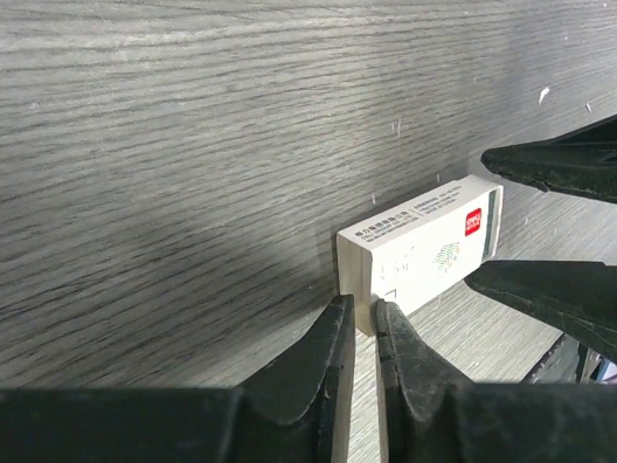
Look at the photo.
The fingertips would draw level with the small white staple box at (x=420, y=244) after a forward move of 0.6 inches.
The lateral move that lines the hand up with the small white staple box at (x=420, y=244) is 0.7 inches to the right.
